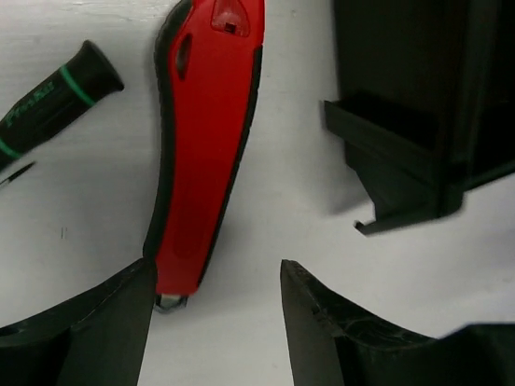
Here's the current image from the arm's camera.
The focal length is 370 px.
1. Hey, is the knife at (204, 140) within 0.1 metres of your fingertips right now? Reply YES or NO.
YES
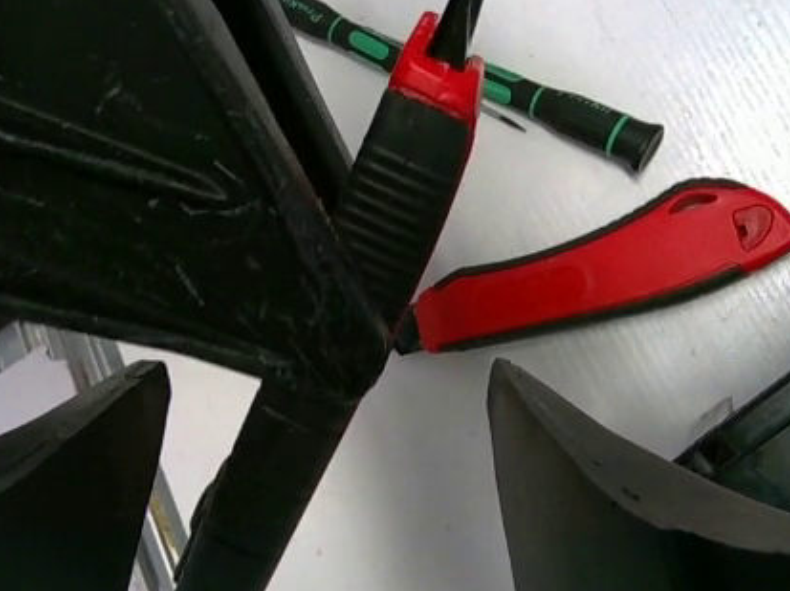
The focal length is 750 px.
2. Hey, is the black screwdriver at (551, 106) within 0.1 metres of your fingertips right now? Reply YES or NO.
NO
